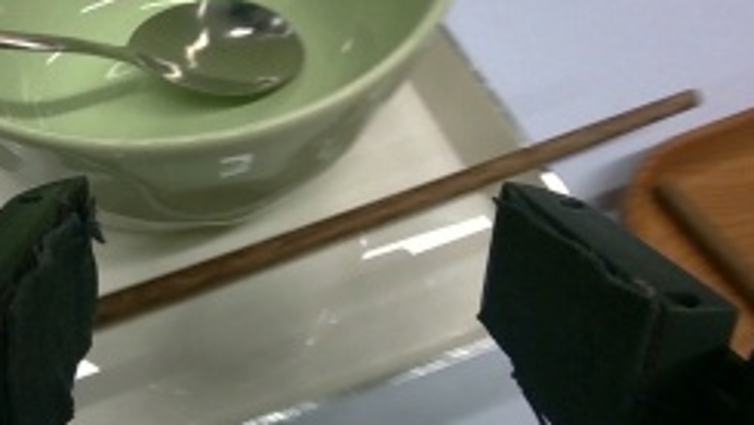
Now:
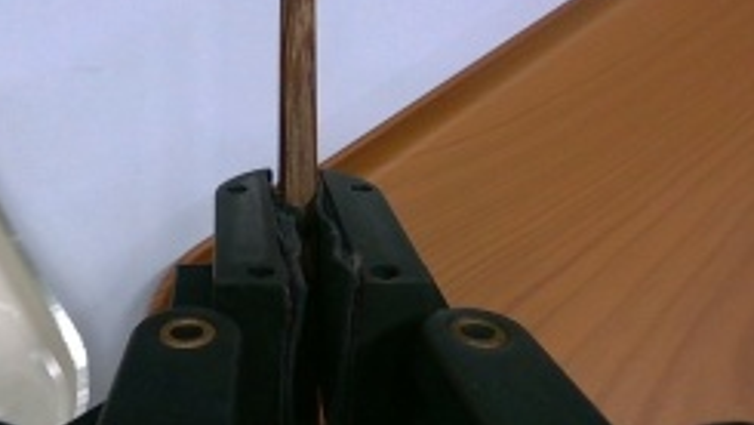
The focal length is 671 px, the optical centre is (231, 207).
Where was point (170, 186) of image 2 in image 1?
[611, 86]
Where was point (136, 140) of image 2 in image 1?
[571, 37]
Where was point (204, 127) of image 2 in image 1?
[645, 39]
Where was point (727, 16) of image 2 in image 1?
out of view
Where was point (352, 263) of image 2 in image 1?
on the gripper
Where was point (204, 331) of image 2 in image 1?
on the gripper
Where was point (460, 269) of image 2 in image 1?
out of view
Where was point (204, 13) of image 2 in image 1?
out of view
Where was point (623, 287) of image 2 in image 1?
out of view
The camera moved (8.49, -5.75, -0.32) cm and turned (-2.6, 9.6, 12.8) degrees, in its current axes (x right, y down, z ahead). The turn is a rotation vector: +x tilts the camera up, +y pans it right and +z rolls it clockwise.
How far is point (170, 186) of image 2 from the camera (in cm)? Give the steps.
In image 1: (611, 86)
Lens distortion: small
Corrected for the turn = (611, 86) rotated by (2.6, -9.6, -12.8) degrees = (442, 0)
Shift in x = 442 − 170 = 272 px
Pixels from centre = 442 − 231 = 211 px
Depth = (focal length × move right − pixels from centre × move ahead) / shift = (671 × 8.49 − 211 × (-0.32)) / 272 = (5696.79 − (-67.52)) / 272 = 5764.31 / 272 = 21.2 cm
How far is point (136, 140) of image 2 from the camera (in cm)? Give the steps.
In image 1: (571, 37)
Lens distortion: small
Corrected for the turn = (571, 37) rotated by (2.6, -9.6, -12.8) degrees = (398, -40)
Shift in x = 398 − 136 = 262 px
Pixels from centre = 398 − 231 = 167 px
Depth = (focal length × move right − pixels from centre × move ahead) / shift = (671 × 8.49 − 167 × (-0.32)) / 262 = (5696.79 − (-53.44)) / 262 = 5750.23 / 262 = 21.9 cm
